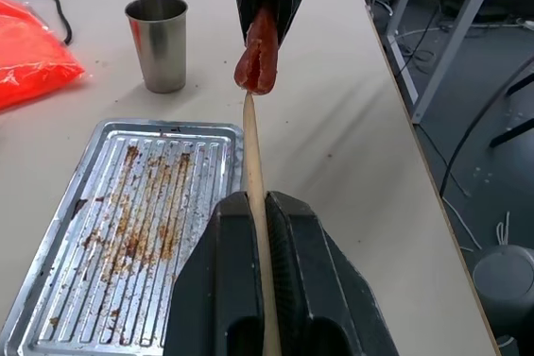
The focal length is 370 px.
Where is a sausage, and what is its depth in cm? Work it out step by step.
Position in the image: (255, 72)
Opposite edges: (246, 42), (277, 53)
Size in pixels = √((277 - 246)² + (53 - 42)²) = 33 px
Real size ≈ 1.4 cm
Depth = focal length · real size / size in pixels = 370 · 1.4 / 33 = 15.7 cm
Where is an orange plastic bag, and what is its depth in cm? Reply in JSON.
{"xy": [14, 61], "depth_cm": 37.6}
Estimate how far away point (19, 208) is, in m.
0.287
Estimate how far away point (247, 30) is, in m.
0.174
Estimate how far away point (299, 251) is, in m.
0.067
